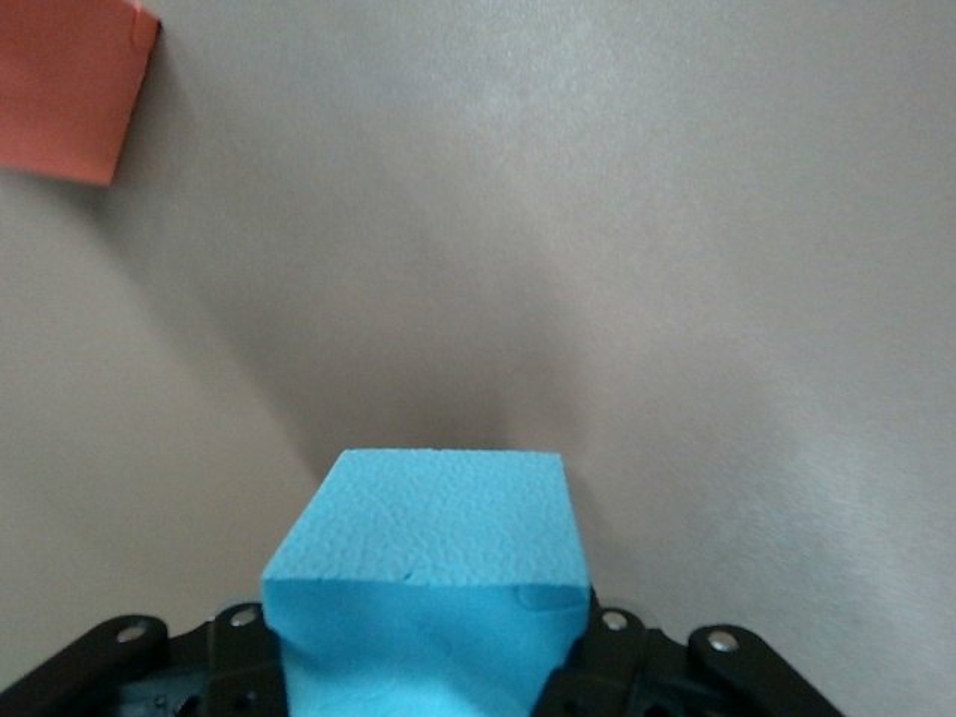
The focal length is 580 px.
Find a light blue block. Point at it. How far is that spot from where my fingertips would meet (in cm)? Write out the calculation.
Where the fingertips would meet: pixel (446, 583), depth: about 16.4 cm
Light blue block: pixel (426, 589), depth: about 10.2 cm
Forward = object depth - fingertip depth = 10.2 - 16.4 = -6.2 cm
Right of the fingertips: about 0.0 cm
Down from the fingertips: about -2.3 cm
Total distance = sqrt(forward^2 + right^2 + down^2) = sqrt((-6.2)^2 + 0.0^2 + (-2.3)^2) = 6.6 cm
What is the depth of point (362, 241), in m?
0.191
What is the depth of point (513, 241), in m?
0.182
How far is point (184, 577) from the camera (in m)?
0.229
